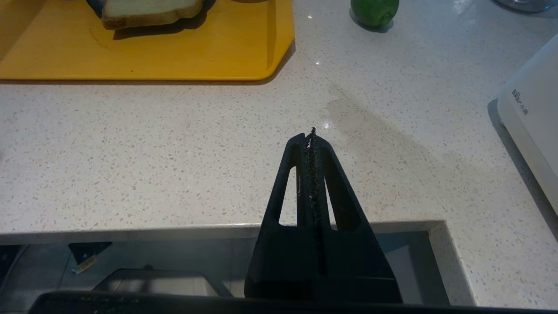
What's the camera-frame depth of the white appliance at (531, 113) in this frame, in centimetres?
It's 29.2 centimetres away.
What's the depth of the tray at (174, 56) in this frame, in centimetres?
It's 38.9 centimetres away.
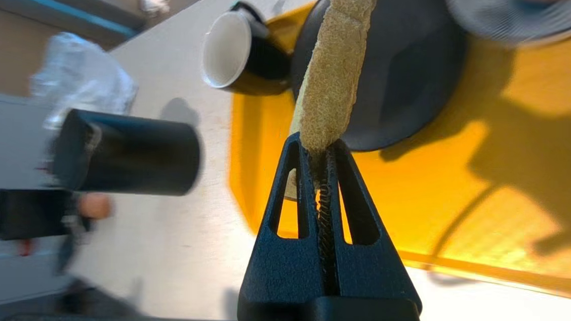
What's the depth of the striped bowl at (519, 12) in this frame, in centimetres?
It's 25.2 centimetres away.
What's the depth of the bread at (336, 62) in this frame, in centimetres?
It's 11.6 centimetres away.
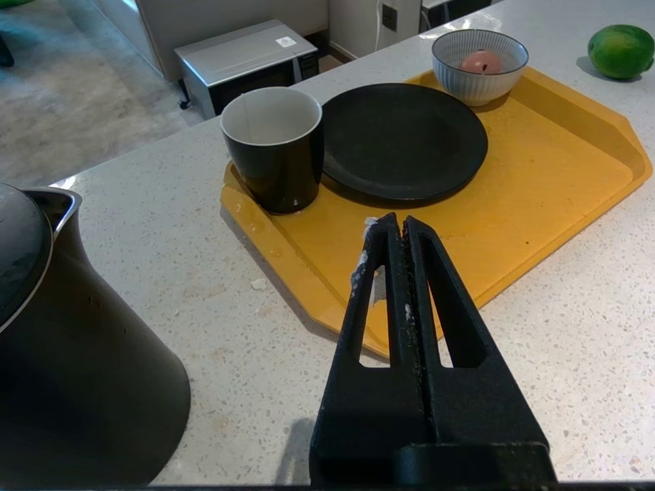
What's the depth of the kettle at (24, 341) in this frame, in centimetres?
It's 19.7 centimetres away.
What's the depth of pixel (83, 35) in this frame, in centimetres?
It's 252.9 centimetres away.
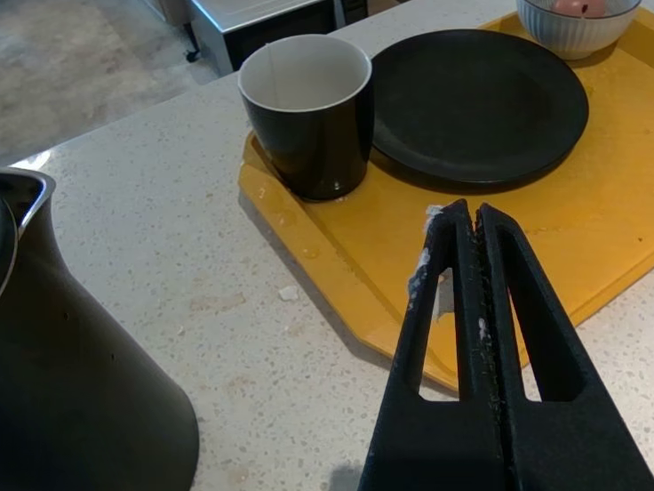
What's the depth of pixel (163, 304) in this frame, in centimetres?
It's 41.9 centimetres away.
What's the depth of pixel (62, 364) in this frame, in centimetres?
It's 24.1 centimetres away.
